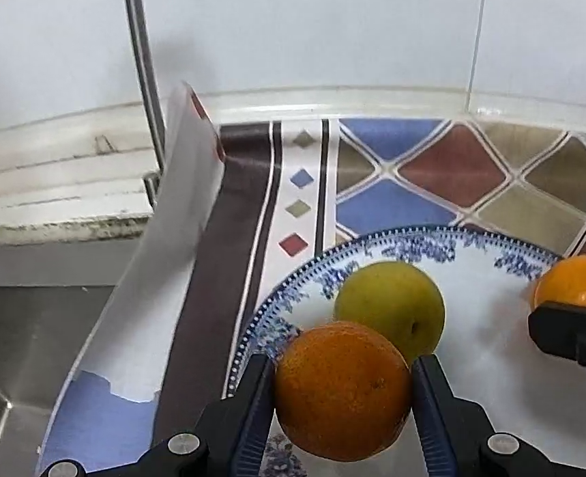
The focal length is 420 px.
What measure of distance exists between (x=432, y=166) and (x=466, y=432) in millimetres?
261

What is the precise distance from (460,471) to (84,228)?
319 mm

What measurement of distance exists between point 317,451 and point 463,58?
298 mm

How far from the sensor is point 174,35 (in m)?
0.283

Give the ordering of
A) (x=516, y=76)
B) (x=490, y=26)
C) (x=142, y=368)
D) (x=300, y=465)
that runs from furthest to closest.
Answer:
(x=516, y=76) > (x=490, y=26) > (x=142, y=368) > (x=300, y=465)

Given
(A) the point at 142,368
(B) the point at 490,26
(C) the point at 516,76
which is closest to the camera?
(A) the point at 142,368

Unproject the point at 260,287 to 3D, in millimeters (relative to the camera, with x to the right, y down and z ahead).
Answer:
(-18, 27, 234)

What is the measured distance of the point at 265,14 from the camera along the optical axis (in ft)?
0.900

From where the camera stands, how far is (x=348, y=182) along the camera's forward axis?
311mm

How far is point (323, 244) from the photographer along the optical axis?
25.8 centimetres

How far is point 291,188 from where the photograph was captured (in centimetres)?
30.7

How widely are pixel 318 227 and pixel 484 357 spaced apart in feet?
0.437

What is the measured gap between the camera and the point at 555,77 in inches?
11.23

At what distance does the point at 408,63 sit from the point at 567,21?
143 mm

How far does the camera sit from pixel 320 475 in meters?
0.142

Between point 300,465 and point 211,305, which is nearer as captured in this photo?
point 300,465

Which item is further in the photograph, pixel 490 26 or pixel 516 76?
pixel 516 76

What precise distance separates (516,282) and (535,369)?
5.6cm

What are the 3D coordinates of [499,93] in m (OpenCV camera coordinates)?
(0.167, -0.122, 0.302)

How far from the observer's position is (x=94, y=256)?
0.293 metres

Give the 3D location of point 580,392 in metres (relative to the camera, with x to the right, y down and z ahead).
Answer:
(0.137, 0.074, 0.157)

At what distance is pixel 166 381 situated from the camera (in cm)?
19.4

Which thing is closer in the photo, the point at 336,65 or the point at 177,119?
the point at 177,119
